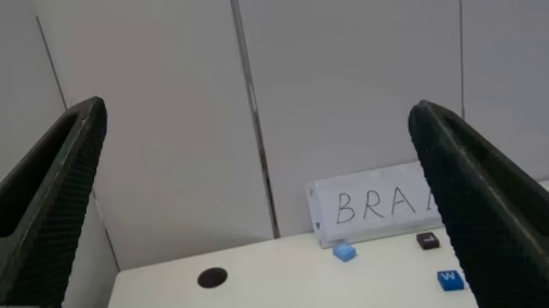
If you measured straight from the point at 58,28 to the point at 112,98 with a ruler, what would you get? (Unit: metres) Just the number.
0.154
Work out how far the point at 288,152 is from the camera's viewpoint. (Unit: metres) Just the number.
0.809
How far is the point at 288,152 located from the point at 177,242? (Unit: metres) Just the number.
0.308
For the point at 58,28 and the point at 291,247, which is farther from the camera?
point at 291,247
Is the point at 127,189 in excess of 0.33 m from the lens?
yes
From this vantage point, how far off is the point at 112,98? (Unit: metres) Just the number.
0.720
